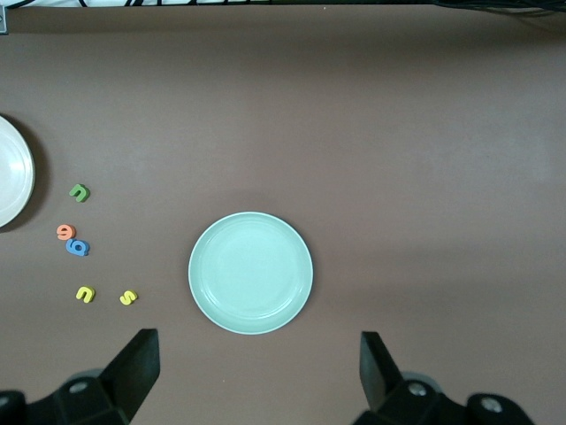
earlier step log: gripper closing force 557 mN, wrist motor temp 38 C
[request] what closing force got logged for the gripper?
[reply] 557 mN
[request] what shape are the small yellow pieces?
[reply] They're shaped like small letters.
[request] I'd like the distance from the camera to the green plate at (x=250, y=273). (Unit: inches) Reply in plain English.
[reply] The camera is 22.3 inches from the green plate at (x=250, y=273).
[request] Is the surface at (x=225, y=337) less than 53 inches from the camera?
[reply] yep
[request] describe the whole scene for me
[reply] A mint green plate sits on a plain brownish-grey surface, with a few small colourful letter-shaped pieces to its left. Part of a white round dish shows at the left edge. Two black gripper parts reach in from the bottom, and some dark cables run along the top.
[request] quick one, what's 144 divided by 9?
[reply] 16
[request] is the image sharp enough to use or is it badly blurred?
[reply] Fairly sharp, no bad blur
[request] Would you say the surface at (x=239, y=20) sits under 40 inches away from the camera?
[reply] yep
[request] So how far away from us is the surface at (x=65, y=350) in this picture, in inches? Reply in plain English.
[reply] 22.9 inches.
